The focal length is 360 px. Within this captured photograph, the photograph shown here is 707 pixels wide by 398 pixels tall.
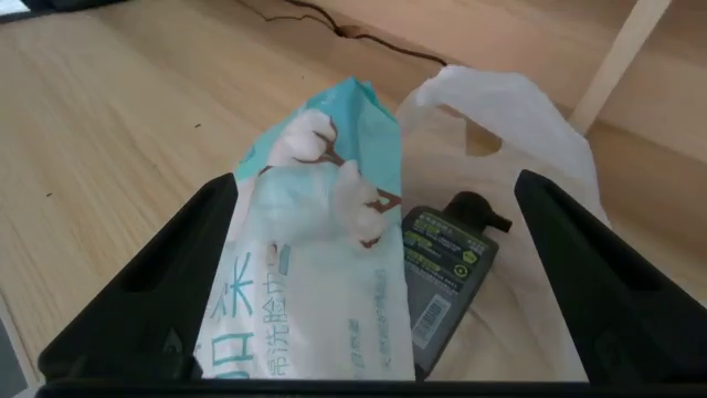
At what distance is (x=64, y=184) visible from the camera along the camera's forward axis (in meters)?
0.306

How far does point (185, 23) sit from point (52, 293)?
1.552ft

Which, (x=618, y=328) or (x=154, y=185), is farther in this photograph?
(x=154, y=185)

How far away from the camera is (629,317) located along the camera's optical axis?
7.3 cm

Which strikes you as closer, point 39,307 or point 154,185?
point 39,307

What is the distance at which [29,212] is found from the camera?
28.1 centimetres

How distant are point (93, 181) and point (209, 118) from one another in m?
0.131

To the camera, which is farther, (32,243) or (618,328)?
(32,243)

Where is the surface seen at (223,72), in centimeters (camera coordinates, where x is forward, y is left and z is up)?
(47.2, 16.6, 16.3)

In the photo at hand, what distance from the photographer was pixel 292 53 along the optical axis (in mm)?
533

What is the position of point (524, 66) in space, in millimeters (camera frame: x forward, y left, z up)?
(418, -201, 152)

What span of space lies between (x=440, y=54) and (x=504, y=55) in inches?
3.61

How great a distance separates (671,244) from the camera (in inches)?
11.85

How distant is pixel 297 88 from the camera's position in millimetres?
462

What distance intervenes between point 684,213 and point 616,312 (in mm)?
351

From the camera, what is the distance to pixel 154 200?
30.6 centimetres

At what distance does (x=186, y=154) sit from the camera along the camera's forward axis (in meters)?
0.352
